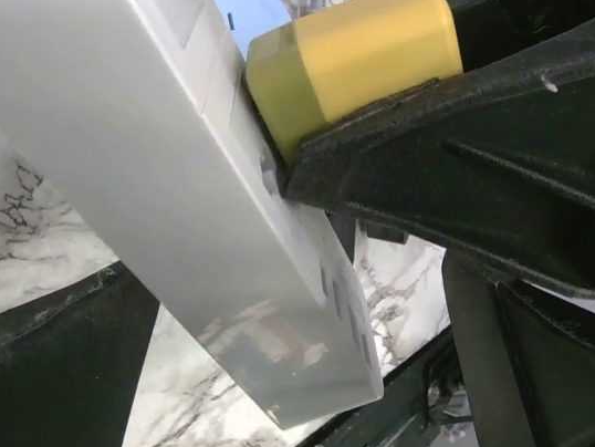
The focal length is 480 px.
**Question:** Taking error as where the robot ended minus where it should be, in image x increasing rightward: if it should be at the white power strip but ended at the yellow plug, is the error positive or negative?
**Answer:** positive

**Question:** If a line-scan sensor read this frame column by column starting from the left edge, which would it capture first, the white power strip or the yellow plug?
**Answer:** the white power strip

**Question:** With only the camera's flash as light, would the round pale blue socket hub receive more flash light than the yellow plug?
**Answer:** no

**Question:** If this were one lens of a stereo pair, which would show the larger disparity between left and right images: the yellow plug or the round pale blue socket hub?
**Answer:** the yellow plug

